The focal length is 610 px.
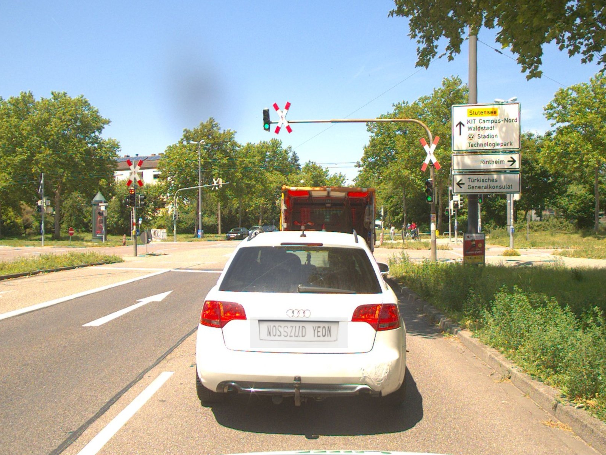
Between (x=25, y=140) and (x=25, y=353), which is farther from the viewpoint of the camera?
(x=25, y=140)

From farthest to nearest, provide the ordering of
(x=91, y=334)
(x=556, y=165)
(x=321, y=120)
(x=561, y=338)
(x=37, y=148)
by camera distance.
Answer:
(x=37, y=148) → (x=556, y=165) → (x=321, y=120) → (x=91, y=334) → (x=561, y=338)

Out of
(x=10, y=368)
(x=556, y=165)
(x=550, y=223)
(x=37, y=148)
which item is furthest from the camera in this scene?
(x=37, y=148)

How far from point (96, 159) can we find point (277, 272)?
71.7m

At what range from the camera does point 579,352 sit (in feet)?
17.3

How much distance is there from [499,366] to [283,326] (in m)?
3.21

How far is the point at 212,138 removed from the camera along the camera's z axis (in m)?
76.7

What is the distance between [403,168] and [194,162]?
85.8 ft

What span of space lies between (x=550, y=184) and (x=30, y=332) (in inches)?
2415

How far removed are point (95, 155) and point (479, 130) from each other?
193ft

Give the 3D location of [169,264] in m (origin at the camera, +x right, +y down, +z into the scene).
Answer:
(-5.16, 1.37, 23.62)

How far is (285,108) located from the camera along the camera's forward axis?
25.2 meters

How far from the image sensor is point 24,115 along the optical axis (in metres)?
68.4

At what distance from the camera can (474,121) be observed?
1838 cm

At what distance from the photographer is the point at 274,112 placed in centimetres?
2540

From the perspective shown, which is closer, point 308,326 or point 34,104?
point 308,326

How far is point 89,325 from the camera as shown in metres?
9.21

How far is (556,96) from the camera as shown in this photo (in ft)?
168

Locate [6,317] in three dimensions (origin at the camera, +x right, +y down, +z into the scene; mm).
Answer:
(-4837, 1403, 10044)

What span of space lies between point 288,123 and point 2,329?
17588 mm

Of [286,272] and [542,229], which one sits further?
[542,229]

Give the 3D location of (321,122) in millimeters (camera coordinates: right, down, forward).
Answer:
(772, -4101, 25109)

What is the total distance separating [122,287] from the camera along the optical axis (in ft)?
48.9
